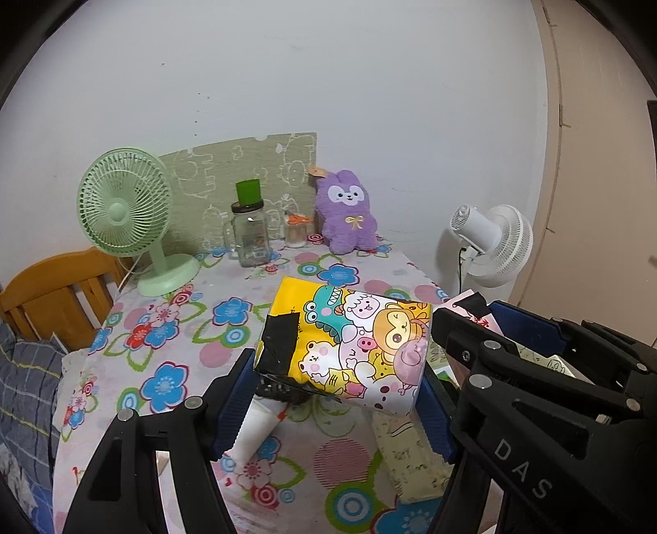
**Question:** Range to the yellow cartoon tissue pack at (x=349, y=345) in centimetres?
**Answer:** The depth is 10.1 cm.

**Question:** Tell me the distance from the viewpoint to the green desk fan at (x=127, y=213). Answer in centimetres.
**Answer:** About 32.1 cm from the camera.

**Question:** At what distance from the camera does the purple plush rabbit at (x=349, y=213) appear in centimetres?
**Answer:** 56.8 cm from the camera.

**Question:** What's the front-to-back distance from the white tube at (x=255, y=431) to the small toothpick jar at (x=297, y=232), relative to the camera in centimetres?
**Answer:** Looks like 37.7 cm.

